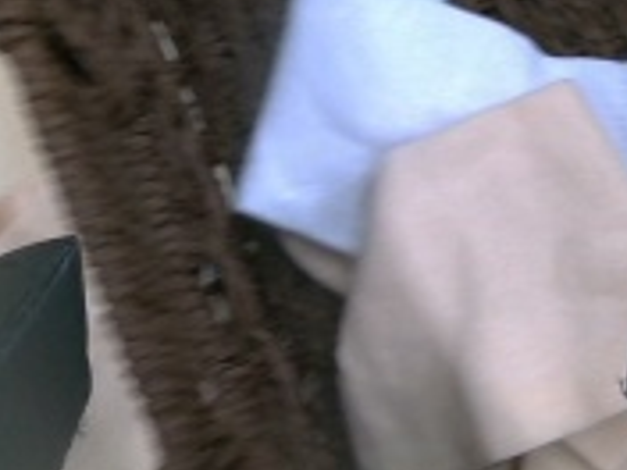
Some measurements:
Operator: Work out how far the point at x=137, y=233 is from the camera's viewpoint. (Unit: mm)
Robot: about 137 millimeters
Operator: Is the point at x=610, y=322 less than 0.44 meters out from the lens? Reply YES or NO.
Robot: YES
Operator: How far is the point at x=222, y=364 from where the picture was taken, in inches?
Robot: about 6.7 inches
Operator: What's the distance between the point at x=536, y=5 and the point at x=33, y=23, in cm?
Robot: about 16.0 centimeters
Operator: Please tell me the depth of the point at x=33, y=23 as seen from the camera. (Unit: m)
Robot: about 0.136 meters
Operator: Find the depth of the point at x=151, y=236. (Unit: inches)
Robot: about 5.6 inches
